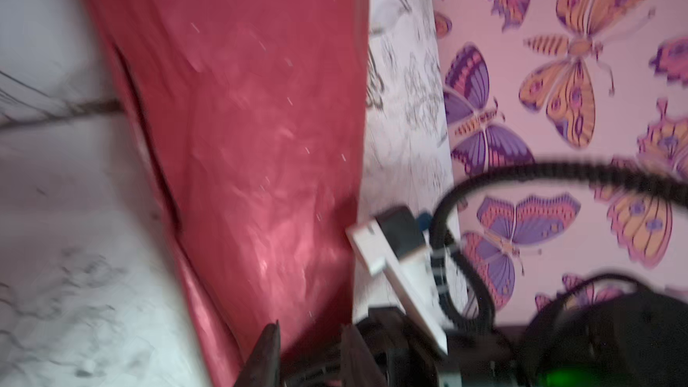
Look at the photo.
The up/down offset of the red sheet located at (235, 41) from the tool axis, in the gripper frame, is 9 centimetres up.
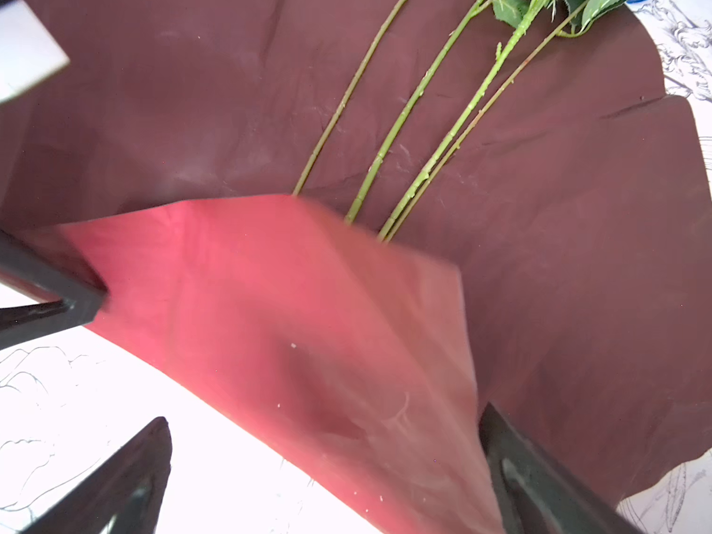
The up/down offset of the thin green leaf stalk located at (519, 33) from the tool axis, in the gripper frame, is 12 centimetres up.
